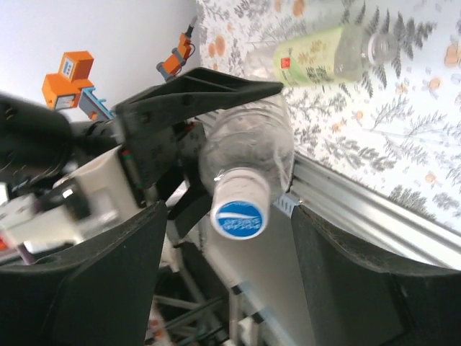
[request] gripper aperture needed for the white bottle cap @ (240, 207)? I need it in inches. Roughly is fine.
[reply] approximately 1 in
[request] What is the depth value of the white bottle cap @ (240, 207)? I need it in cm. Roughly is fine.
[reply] approximately 14 cm
